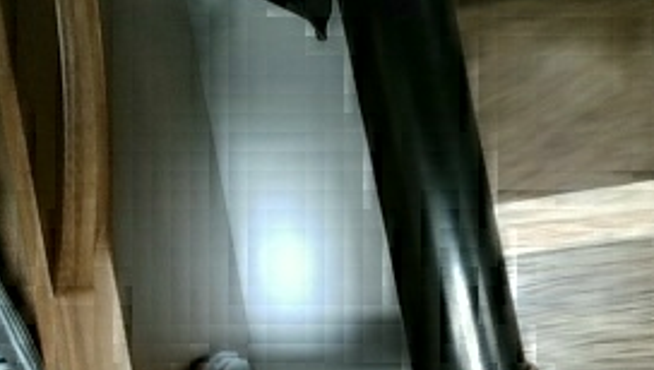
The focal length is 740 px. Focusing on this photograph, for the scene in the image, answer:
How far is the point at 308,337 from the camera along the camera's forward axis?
21.0 centimetres

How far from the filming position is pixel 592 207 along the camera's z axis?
0.646 feet

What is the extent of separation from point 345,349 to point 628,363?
77 millimetres

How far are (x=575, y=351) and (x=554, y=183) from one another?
45 mm

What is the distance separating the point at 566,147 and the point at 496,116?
0.068 ft

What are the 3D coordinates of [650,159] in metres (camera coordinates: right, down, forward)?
(0.087, -0.007, 0.197)

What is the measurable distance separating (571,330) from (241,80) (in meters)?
0.113

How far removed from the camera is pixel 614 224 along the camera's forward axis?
0.645 feet

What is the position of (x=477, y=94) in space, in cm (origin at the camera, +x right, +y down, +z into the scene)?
(4.1, -2.5, 20.0)

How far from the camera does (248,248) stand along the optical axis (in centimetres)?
21.1

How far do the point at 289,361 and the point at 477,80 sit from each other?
94 mm

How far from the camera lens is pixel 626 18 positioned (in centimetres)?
19.9

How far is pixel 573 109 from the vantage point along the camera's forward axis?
0.198 meters

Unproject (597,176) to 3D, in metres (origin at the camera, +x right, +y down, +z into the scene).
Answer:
(0.073, -0.002, 0.197)

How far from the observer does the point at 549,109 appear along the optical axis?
199 mm

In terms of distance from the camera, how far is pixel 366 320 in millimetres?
209

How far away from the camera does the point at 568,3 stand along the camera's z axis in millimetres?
200

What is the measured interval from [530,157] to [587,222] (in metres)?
0.023
